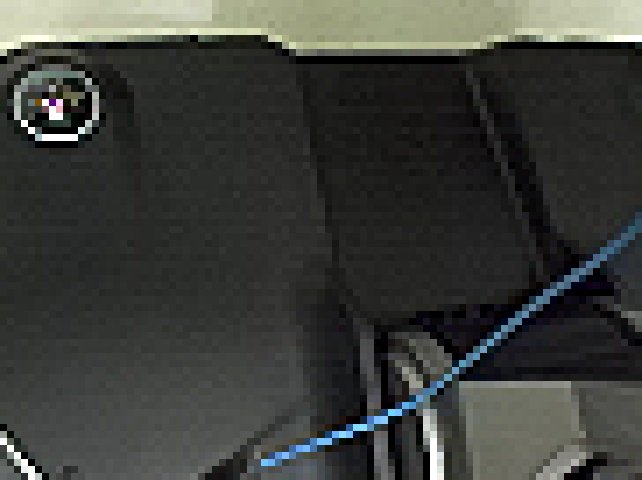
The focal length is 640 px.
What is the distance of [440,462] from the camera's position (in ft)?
1.138

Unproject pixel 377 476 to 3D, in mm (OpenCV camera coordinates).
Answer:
(34, 140, 385)

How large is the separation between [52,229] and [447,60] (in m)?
0.369

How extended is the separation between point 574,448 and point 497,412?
1.73 inches

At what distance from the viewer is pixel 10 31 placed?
71.5 centimetres

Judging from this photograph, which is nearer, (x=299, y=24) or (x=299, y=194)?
(x=299, y=194)

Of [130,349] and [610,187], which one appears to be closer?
[130,349]

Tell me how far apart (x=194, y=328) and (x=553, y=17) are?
0.782 m

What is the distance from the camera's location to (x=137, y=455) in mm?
396

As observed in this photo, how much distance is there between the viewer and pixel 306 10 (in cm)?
82.7

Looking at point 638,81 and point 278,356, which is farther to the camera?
point 638,81

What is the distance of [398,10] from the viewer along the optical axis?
0.866 metres

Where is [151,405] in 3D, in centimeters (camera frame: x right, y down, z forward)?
(-10.4, 10.2, 40.5)

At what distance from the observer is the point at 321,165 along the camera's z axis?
50.3cm

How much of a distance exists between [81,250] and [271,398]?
15.5 centimetres

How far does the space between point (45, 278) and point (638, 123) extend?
0.503 metres

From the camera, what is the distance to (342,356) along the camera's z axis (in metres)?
0.422

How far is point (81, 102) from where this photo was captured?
1.417ft

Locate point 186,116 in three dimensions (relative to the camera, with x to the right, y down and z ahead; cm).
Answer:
(-9.5, -8.8, 45.7)

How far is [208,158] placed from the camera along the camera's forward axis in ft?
1.483

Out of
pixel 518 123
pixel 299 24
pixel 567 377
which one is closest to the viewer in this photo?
pixel 567 377

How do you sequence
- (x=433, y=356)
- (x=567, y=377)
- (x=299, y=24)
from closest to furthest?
1. (x=567, y=377)
2. (x=433, y=356)
3. (x=299, y=24)

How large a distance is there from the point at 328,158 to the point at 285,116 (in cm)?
5.4
